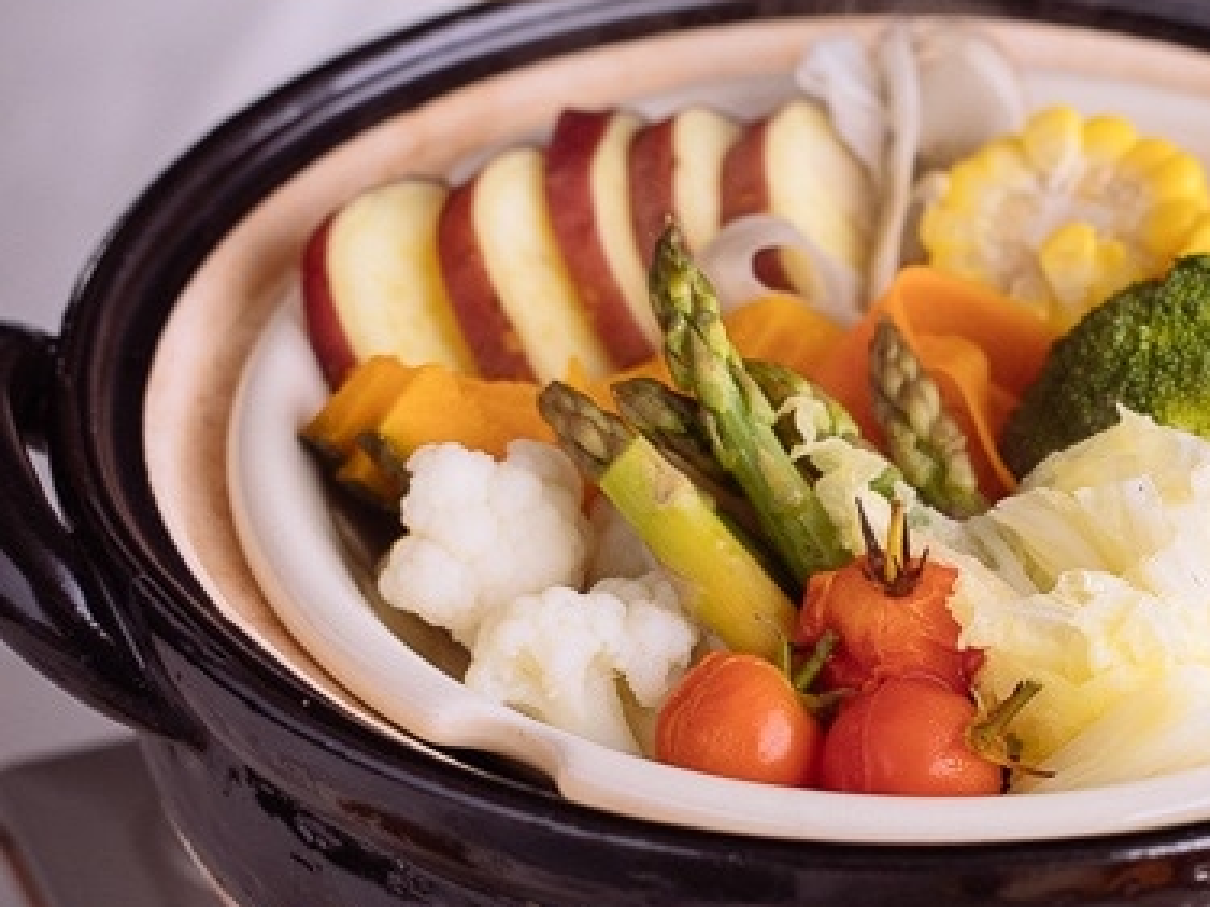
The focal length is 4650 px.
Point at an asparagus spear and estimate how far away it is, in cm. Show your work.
Position in the image: (737, 411)
Opposite edges: (653, 246), (817, 572)
Size in the image = √((817 − 653)² + (572 − 246)²) = 365 px
Physical size ≈ 5.6 cm
Distance = focal length × physical size ÷ size in the image = 4650 × 5.6 ÷ 365 = 71.3 cm
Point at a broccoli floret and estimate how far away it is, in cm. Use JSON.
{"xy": [1185, 363], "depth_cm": 73.3}
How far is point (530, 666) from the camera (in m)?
0.687
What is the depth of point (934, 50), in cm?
81.2
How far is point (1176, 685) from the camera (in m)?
0.674
